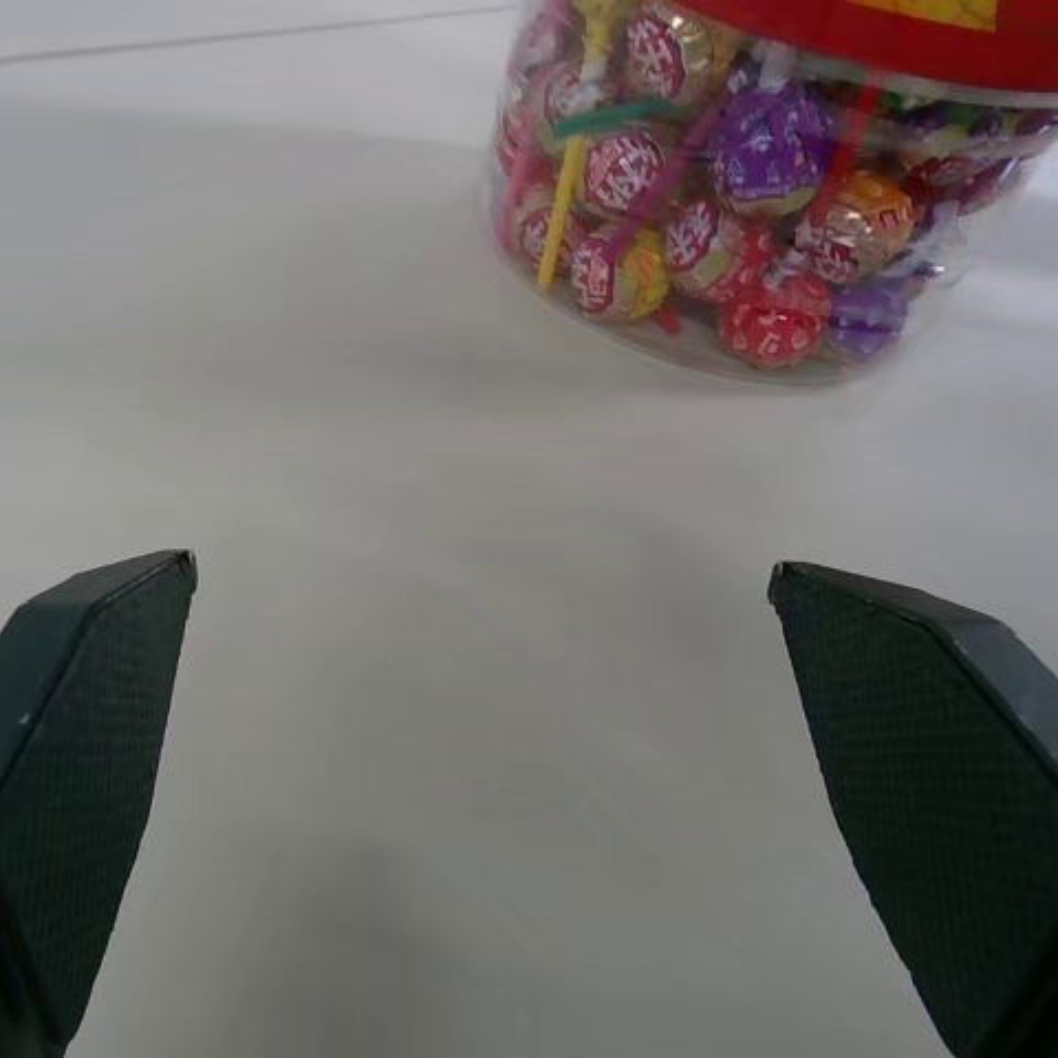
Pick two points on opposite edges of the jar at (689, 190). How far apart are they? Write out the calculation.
Real size ≈ 12.5 cm
Edge pixels: (488, 190), (1019, 190)
Size in pixels = 1019 - 488 = 531 px
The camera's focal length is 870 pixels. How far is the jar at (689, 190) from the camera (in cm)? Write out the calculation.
Depth = focal length * real size / size in pixels = 870 * 12.5 / 531 = 20.5 cm
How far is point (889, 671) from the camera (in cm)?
7.9
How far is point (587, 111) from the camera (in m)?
0.200
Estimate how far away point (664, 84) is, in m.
0.187
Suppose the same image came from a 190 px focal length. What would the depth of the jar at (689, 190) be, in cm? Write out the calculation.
Depth = focal length * real size / size in pixels = 190 * 12.5 / 531 = 4.5 cm
